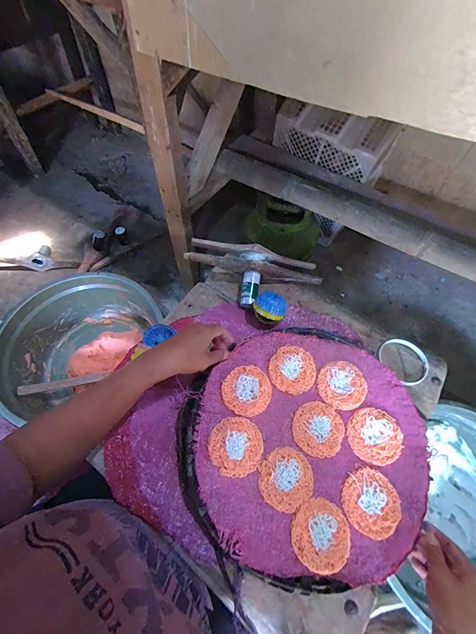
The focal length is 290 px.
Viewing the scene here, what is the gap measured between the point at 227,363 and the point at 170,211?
1.523ft

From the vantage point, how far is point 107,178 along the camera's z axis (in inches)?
55.89

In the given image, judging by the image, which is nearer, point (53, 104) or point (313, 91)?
point (313, 91)

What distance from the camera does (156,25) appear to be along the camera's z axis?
1.417 ft

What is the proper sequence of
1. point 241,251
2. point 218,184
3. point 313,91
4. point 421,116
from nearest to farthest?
point 421,116 → point 313,91 → point 241,251 → point 218,184

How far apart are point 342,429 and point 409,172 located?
38.56 inches

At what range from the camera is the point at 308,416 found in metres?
0.460

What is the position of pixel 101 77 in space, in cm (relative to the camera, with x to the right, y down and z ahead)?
(-68.2, -119.7, 143.9)

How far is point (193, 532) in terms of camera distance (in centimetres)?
40.3

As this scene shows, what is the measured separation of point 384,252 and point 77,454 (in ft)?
3.975

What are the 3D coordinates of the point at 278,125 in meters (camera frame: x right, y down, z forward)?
(0.117, -0.557, 0.839)

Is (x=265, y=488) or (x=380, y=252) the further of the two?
(x=380, y=252)

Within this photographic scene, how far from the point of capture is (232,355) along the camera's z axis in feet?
1.603

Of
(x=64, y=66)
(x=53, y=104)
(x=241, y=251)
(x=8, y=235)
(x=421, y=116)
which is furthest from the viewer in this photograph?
(x=64, y=66)

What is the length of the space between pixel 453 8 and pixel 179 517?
0.668 metres

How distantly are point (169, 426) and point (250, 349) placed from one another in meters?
0.184

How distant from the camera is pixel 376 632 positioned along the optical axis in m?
0.563

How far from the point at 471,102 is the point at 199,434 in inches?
20.90

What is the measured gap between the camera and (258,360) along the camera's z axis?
49.6 centimetres

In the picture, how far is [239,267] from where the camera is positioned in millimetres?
593

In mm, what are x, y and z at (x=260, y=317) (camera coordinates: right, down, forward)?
(44, 1, 569)

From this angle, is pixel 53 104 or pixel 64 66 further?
pixel 64 66

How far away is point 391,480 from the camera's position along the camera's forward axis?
0.428 meters
